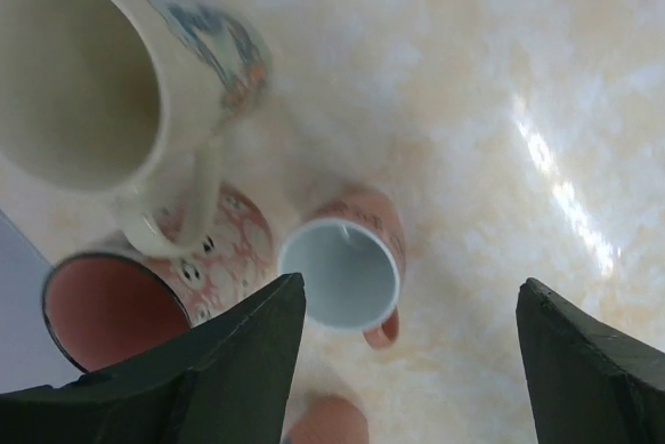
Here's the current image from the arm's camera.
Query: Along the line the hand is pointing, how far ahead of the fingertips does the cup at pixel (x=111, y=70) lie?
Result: 16.6 cm forward.
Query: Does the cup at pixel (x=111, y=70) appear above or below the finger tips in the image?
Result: In the image, the cup at pixel (x=111, y=70) is above the finger tips.
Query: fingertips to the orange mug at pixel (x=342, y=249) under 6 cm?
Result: No.
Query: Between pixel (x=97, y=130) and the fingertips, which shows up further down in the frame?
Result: The fingertips are further down in the frame.
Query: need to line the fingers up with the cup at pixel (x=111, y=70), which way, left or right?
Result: Left, that's it.
